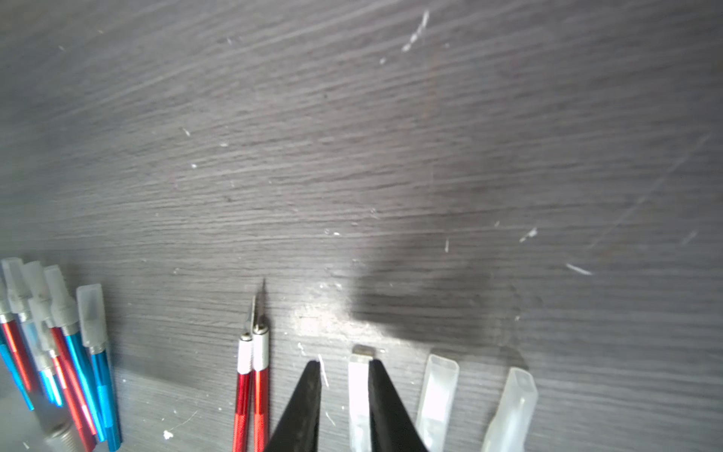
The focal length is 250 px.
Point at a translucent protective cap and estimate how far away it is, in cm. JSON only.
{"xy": [91, 308], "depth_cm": 17.0}
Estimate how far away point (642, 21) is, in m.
0.065
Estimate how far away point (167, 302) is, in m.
0.156
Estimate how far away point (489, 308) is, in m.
0.093
